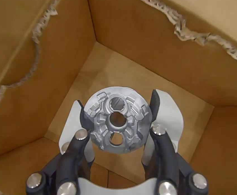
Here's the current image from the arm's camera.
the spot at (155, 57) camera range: 0.221 m.
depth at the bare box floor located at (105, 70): 0.282 m.
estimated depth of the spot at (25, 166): 0.171 m.
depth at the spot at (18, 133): 0.184 m.
